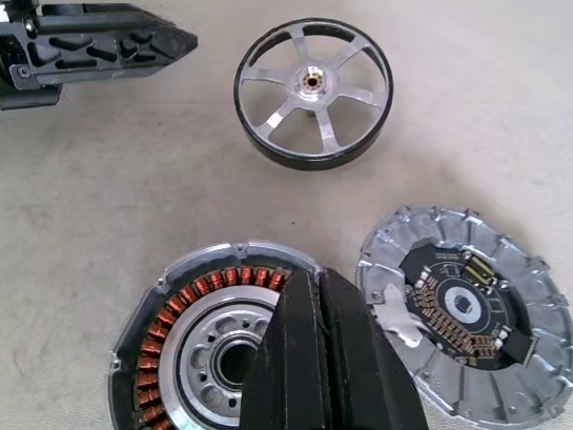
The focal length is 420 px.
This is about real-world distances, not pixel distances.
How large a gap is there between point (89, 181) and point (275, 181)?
103 mm

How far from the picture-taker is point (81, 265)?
19.6 cm

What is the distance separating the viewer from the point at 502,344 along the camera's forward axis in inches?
6.43

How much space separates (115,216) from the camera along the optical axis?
211 mm

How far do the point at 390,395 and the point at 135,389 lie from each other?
0.11m

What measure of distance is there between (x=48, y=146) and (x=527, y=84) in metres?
0.29

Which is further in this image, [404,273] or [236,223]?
[236,223]

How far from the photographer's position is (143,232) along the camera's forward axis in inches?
8.06

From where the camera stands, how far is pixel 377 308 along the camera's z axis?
0.501ft

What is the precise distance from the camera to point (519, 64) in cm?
26.0

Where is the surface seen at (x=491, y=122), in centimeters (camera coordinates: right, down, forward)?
(11.5, -5.2, 23.5)

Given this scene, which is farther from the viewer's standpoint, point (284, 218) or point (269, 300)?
point (284, 218)

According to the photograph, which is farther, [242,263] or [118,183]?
[118,183]

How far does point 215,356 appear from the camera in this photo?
14.7 cm

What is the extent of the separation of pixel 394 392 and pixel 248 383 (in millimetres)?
24

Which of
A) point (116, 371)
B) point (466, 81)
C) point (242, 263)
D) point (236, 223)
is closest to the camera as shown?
point (116, 371)

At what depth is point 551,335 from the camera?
16.6 centimetres

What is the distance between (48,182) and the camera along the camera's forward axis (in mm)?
224

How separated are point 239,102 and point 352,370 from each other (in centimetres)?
17.9

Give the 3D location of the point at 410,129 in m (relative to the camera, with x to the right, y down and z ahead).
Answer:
(0.070, -0.048, 0.236)

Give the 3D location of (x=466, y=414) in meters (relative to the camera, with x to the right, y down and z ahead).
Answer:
(0.059, 0.066, 0.137)

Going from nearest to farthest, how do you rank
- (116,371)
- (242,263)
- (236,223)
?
(116,371)
(242,263)
(236,223)
